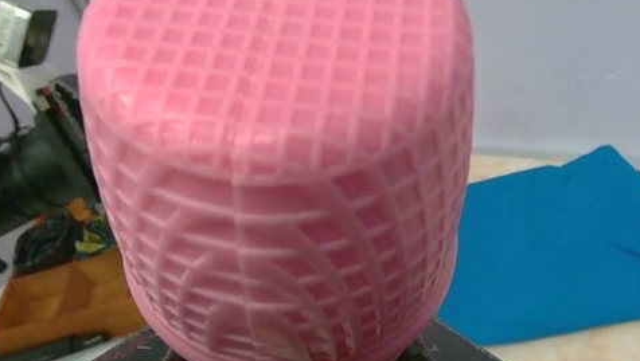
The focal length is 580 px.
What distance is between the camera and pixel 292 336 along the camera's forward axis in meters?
0.070

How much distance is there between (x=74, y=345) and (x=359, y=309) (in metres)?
0.627

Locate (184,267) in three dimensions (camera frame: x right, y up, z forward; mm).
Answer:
(-15, -10, 64)

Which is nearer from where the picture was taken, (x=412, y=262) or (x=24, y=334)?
(x=412, y=262)

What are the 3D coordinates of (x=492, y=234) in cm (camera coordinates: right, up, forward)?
(17.3, -5.4, 58.0)

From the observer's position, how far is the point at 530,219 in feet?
1.916

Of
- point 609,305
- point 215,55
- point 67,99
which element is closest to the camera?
point 215,55

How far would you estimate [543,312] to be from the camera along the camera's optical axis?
0.497 metres

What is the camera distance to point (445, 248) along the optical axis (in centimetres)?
7.6

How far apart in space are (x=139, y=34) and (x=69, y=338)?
64.4 cm

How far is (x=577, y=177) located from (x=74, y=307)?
57.7cm

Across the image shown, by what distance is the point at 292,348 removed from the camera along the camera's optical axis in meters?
0.072

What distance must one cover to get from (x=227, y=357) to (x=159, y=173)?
1.20 inches

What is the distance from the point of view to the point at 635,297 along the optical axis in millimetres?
486

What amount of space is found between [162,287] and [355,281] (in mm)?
23

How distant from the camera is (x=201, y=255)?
6.1cm

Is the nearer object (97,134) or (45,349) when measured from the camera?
(97,134)

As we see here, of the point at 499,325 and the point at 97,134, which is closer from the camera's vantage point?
the point at 97,134

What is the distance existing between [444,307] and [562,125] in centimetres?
29.4

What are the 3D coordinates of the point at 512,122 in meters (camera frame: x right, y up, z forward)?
(0.235, 0.070, 0.711)

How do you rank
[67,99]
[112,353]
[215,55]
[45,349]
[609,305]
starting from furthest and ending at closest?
1. [45,349]
2. [609,305]
3. [67,99]
4. [112,353]
5. [215,55]

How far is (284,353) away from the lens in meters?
0.073

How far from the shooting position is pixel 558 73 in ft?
2.111
